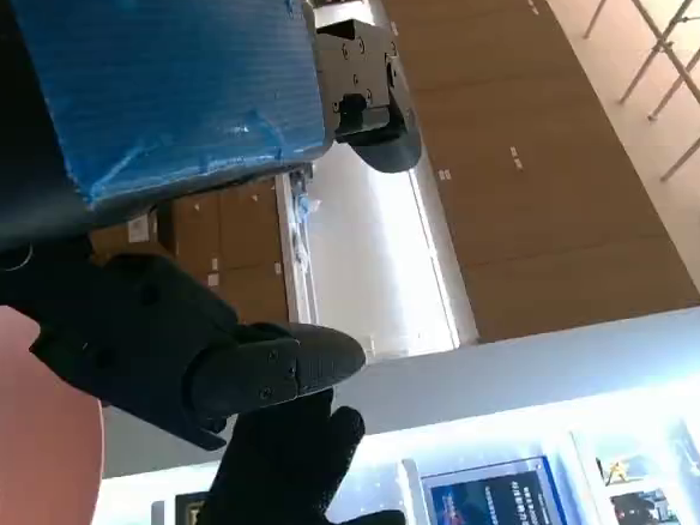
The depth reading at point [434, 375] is 1072 millimeters.
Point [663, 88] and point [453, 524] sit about 2811 millimeters from each other.
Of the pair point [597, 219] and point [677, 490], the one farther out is point [597, 219].
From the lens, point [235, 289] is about 2065 millimeters away.
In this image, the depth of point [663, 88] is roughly 2768 millimeters.
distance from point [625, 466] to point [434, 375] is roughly 553 millimeters
